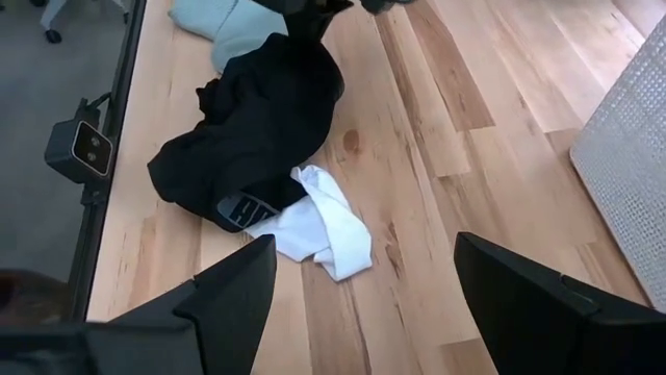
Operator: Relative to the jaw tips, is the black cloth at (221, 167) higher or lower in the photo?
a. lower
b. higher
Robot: b. higher
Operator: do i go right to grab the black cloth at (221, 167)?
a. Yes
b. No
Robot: b. No
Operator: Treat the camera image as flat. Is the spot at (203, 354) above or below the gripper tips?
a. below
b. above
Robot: a. below
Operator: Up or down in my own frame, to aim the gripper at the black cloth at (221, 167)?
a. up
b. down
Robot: b. down
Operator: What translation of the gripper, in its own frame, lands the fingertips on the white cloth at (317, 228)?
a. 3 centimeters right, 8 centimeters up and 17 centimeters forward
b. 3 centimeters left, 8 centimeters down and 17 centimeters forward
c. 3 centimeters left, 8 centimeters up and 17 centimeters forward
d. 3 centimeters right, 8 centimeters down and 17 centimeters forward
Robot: b. 3 centimeters left, 8 centimeters down and 17 centimeters forward
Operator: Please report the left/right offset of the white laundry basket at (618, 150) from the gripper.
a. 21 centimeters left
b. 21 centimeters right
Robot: b. 21 centimeters right
